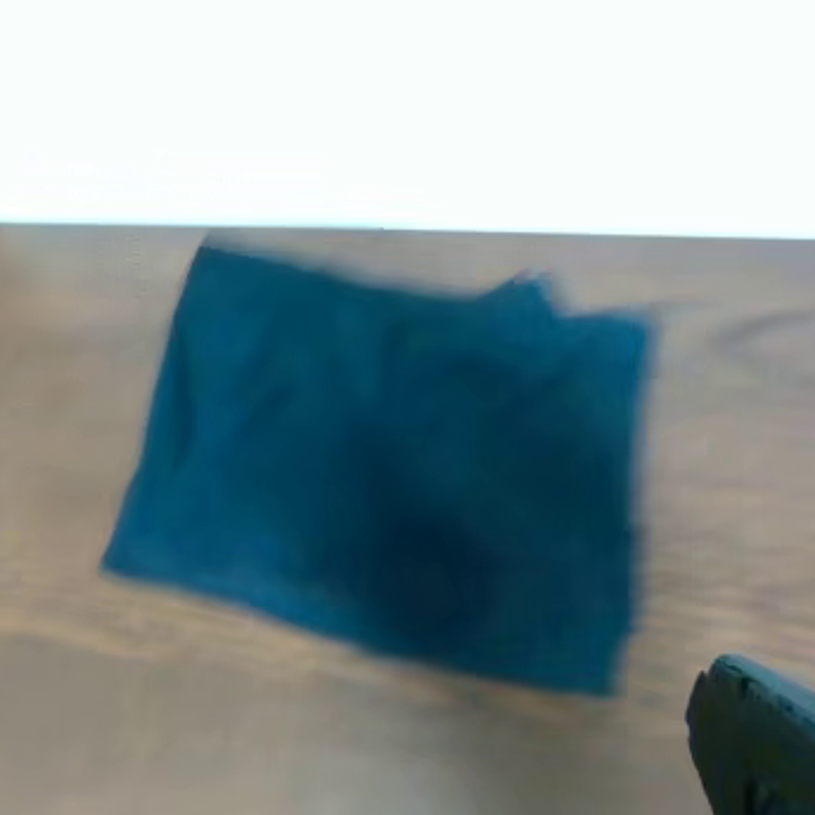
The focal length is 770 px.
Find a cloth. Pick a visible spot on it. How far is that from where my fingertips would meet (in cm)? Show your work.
Where the fingertips would meet: at (323, 700), depth ≈ 9.5 cm
Cloth: at (380, 493), depth ≈ 43.7 cm
Ahead = object depth − fingertip depth = 43.7 − 9.5 = 34.2 cm
Right of the fingertips ≈ 2.9 cm
Down from the fingertips ≈ 0.4 cm
Total distance = √(ahead² + right² + down²) = √(34.2² + 2.9² + 0.4²) = 34.3 cm
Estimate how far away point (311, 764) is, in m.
0.398
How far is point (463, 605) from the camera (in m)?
0.410
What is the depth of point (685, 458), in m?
0.458
